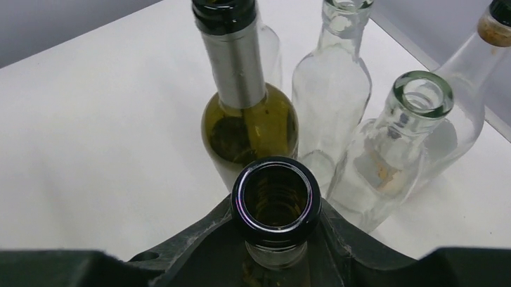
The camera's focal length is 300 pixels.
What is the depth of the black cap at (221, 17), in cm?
13.0
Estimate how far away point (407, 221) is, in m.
0.38
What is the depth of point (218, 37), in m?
0.14
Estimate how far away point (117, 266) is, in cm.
4.0
